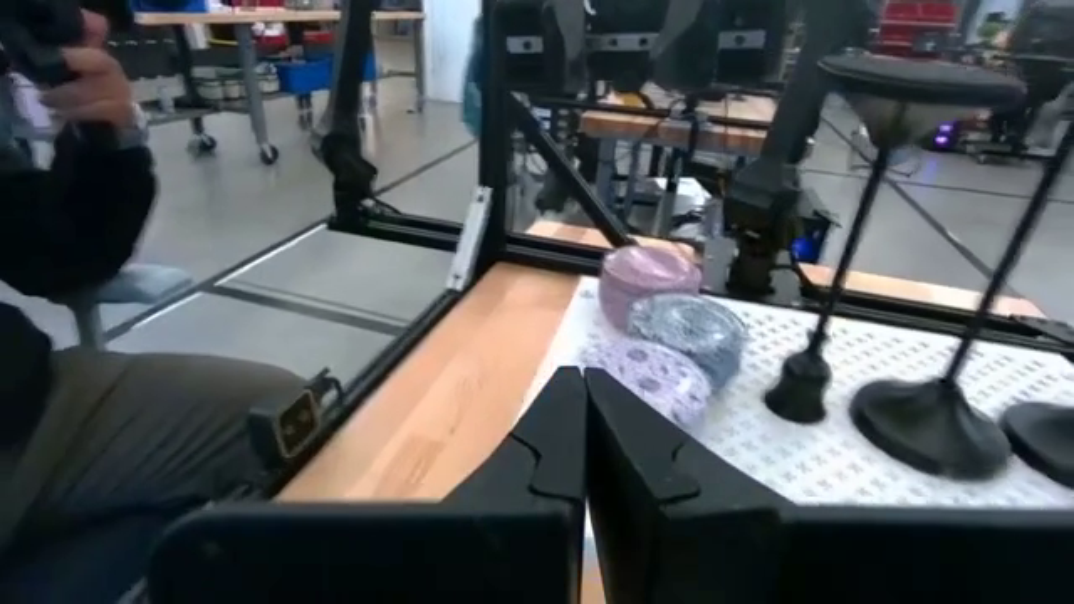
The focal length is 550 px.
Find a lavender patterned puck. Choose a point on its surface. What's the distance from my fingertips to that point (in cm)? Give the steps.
Where the fingertips would meet: at (588, 391), depth ≈ 10.9 cm
Lavender patterned puck: at (662, 376), depth ≈ 23.8 cm
Ahead = object depth - fingertip depth = 23.8 - 10.9 = 12.9 cm
Right of the fingertips ≈ 4.5 cm
Down from the fingertips ≈ 1.5 cm
Straight-line distance = √(ahead² + right² + down²) = √(12.9² + 4.5² + 1.5²) = 13.7 cm
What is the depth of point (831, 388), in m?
0.306
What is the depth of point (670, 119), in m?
1.849
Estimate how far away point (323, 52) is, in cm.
444.8
